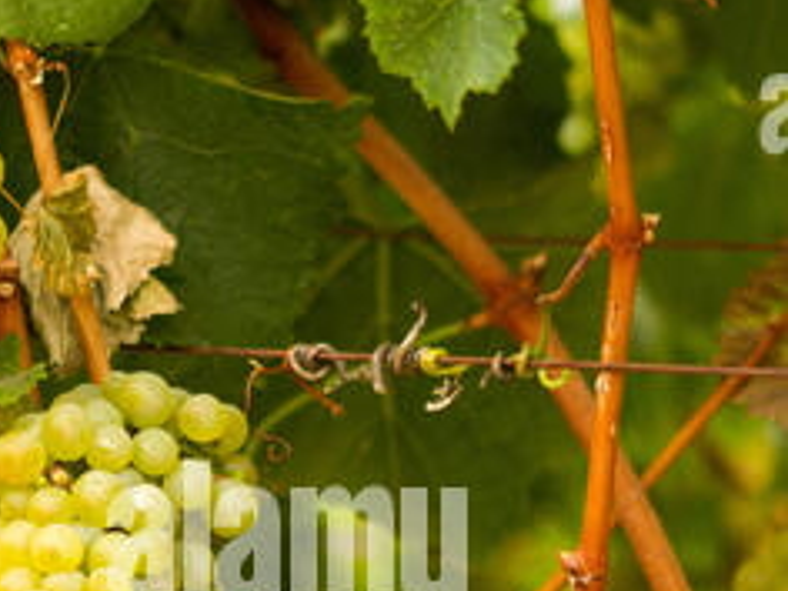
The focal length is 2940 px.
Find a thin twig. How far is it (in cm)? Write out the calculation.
Position in the image: (48, 185)
Edge pixels: (18, 41), (101, 382)
Size in pixels = √((101 − 18)² + (382 − 41)²) = 351 px
True size ≈ 8.6 cm
Distance = focal length × true size ÷ size in pixels = 2940 × 8.6 ÷ 351 = 72.0 cm
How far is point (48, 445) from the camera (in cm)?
68.7
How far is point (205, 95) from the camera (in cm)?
78.5
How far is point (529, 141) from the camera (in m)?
0.928
